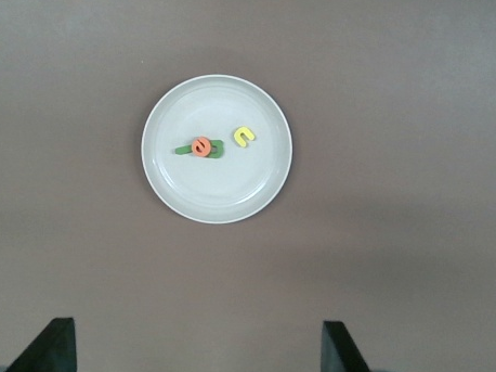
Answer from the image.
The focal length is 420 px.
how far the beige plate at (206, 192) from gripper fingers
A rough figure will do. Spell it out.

forty-two centimetres

